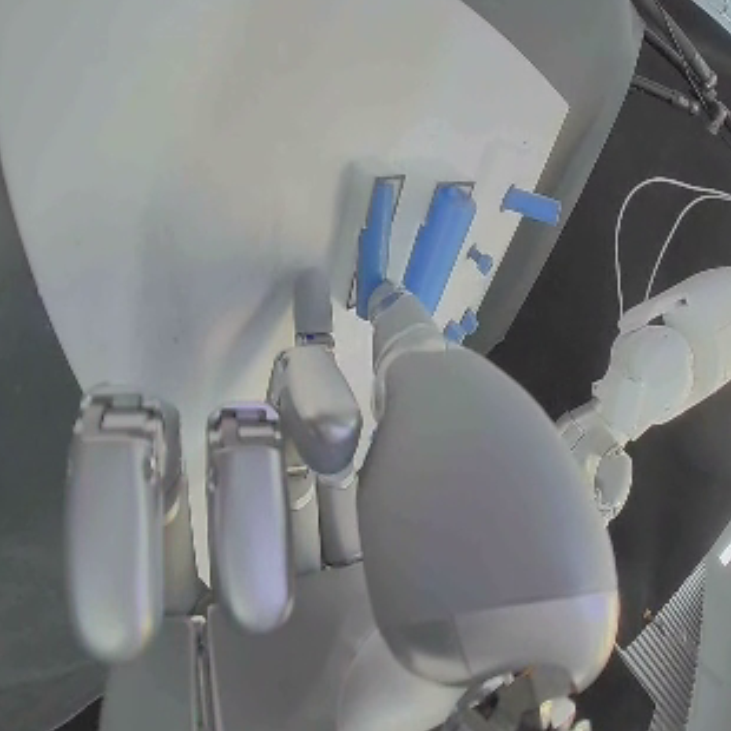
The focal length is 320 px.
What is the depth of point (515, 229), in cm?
31.4
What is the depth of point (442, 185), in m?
0.137
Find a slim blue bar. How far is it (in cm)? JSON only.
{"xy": [451, 213], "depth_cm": 13.8}
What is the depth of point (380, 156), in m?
0.123
